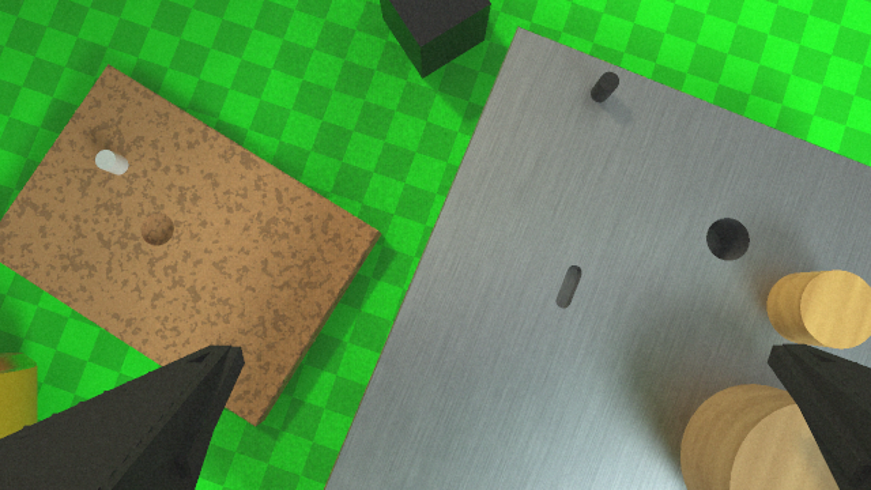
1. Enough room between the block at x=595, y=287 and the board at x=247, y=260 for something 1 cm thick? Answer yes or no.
Yes.
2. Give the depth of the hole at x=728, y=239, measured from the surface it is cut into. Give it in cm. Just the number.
2
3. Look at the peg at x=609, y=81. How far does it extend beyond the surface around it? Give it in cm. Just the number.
1
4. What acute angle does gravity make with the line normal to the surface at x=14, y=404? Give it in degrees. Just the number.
89
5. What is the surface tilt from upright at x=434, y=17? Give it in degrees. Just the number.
90
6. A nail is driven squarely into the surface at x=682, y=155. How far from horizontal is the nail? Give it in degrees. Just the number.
90
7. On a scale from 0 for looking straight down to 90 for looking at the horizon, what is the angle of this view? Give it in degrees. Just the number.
5
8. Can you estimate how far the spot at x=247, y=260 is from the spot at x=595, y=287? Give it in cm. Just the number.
13
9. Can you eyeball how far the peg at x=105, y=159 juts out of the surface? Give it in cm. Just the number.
1
